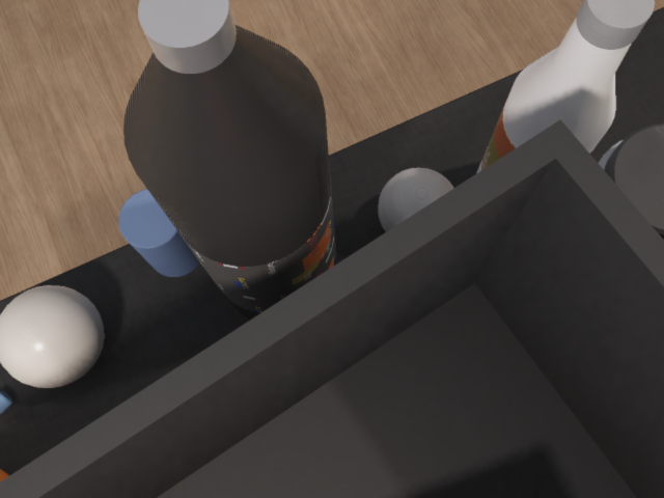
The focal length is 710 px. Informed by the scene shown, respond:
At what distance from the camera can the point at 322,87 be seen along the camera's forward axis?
4.466 feet

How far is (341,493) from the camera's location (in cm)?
48.0

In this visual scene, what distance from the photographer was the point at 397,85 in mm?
1358

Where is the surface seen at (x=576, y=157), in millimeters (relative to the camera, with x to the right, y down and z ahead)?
(107, -40, 313)

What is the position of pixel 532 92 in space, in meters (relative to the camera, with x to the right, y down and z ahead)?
(0.111, -0.086, 0.393)

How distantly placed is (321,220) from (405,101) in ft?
3.349

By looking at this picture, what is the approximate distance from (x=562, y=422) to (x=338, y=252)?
7.77 inches

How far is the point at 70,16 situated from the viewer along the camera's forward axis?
1.425 m

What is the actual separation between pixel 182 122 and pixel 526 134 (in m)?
0.221

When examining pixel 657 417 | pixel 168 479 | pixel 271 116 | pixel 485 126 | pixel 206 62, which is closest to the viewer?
pixel 206 62

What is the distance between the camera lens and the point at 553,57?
0.377 metres

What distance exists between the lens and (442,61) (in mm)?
1371

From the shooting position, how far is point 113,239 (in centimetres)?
128.1

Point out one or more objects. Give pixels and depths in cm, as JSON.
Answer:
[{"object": "ball", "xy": [50, 336], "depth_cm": 45.3}, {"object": "bottle", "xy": [233, 150], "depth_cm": 27.5}, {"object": "cylinder", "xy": [155, 236], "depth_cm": 46.3}]

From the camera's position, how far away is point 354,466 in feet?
1.590

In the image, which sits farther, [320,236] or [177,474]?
[177,474]

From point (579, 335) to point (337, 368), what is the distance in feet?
0.511

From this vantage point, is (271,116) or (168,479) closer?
(271,116)
